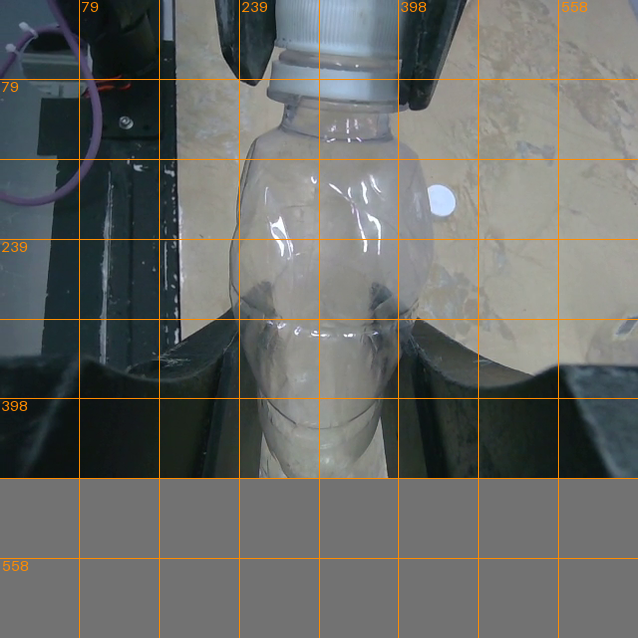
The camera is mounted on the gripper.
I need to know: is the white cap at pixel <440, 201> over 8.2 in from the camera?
Yes.

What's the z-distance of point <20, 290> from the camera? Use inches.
13.4

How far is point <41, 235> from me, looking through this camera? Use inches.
14.0

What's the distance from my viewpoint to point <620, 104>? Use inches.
21.9

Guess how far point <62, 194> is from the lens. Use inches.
13.7

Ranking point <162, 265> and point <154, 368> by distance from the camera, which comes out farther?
point <162, 265>

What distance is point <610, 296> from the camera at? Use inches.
17.9

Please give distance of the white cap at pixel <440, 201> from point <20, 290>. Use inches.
16.4

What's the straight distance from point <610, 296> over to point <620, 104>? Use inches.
11.6

